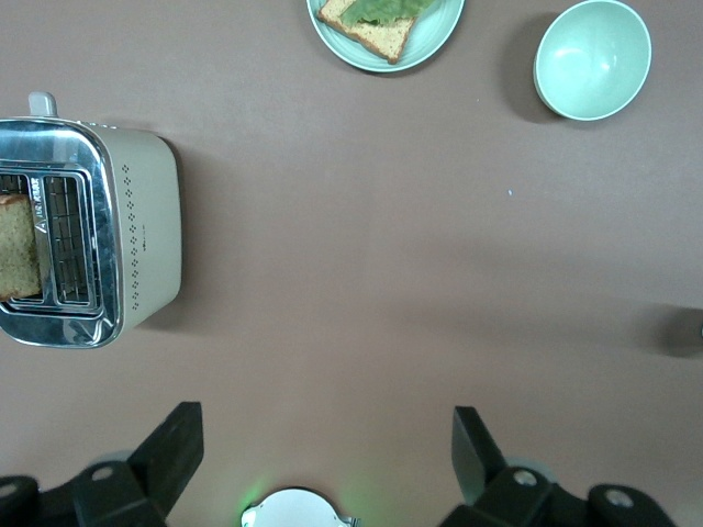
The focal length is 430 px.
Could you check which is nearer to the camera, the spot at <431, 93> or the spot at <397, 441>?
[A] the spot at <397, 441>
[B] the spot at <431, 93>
[B]

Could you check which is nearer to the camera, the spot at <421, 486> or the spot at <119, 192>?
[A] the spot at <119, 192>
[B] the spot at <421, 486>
[A]

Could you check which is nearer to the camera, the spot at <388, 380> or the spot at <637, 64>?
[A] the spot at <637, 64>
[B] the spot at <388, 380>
[A]

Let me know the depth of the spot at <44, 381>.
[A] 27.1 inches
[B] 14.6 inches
[A]

